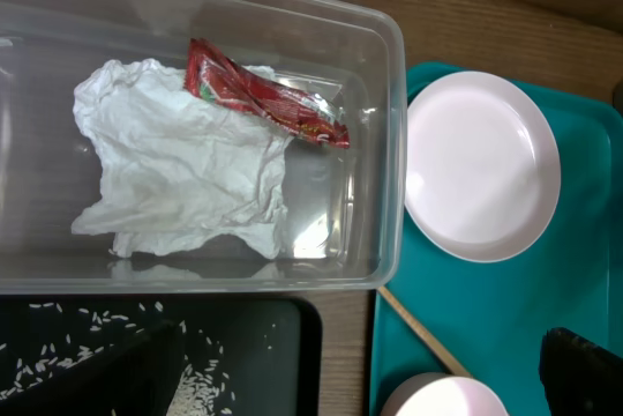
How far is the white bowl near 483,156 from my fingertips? about 0.329m
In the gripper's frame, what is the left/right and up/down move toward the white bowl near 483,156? right by 0.124m; down by 0.049m
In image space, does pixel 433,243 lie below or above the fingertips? above
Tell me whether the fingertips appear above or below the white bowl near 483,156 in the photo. below
